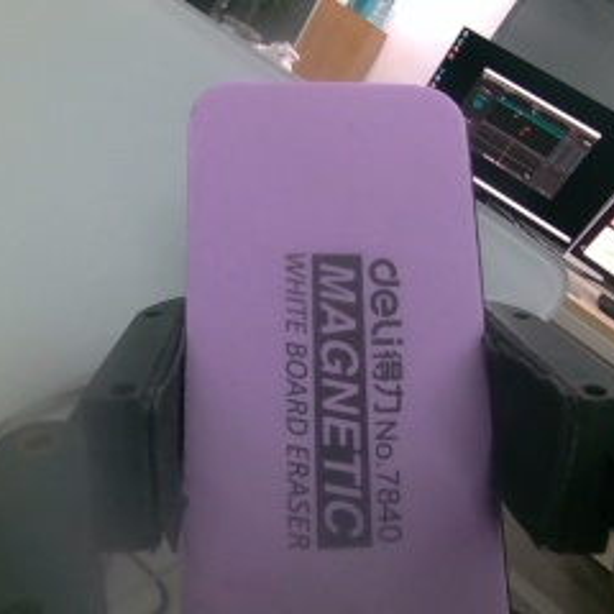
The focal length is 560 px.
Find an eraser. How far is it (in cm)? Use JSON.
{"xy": [344, 515], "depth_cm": 8.4}
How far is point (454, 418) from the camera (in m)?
0.085
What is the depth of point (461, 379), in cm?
8.6
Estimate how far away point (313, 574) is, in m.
0.083
